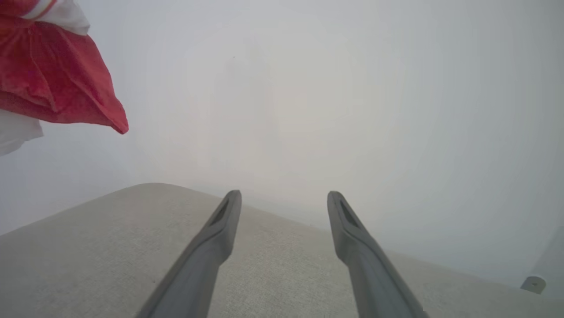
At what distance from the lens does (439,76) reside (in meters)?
0.41

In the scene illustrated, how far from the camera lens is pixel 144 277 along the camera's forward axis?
11.60 inches

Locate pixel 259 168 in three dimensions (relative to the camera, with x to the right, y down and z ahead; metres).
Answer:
(-0.062, 0.027, 0.631)

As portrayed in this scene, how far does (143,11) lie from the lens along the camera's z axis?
63.1cm

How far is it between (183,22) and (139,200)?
47.9 cm

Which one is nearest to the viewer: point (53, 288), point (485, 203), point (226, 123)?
point (53, 288)

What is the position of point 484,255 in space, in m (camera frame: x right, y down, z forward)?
(0.444, 0.212, 0.460)

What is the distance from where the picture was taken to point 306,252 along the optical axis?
14.08 inches

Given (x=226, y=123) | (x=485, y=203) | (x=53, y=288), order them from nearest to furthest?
(x=53, y=288) → (x=485, y=203) → (x=226, y=123)

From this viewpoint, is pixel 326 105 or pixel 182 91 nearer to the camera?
pixel 326 105

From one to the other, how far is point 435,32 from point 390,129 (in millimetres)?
193

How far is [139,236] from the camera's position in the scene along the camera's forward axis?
0.37 metres

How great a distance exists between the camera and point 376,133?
48.3 centimetres

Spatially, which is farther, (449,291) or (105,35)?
(105,35)

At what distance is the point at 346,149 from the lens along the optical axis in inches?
20.42

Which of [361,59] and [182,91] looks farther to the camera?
[182,91]

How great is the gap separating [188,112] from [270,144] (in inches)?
11.26

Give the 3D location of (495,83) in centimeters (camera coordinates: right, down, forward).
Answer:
(38.4, -13.5, 37.8)

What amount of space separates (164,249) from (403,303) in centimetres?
37.6

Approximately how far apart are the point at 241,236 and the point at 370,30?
46.7 cm

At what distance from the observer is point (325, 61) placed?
48.0cm

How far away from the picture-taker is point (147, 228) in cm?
39.5

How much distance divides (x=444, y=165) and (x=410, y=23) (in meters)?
0.29
